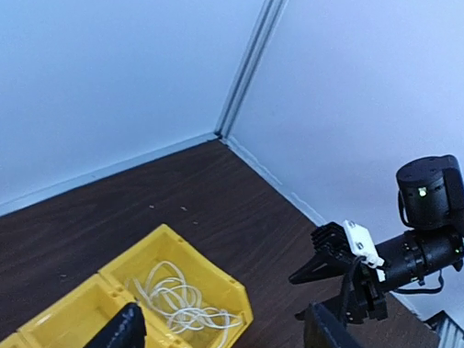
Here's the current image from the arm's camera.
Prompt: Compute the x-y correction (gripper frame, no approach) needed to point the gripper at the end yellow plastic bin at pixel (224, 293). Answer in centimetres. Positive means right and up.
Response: (0.2, -23.7)

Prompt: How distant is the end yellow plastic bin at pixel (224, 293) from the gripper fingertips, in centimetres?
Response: 32.2

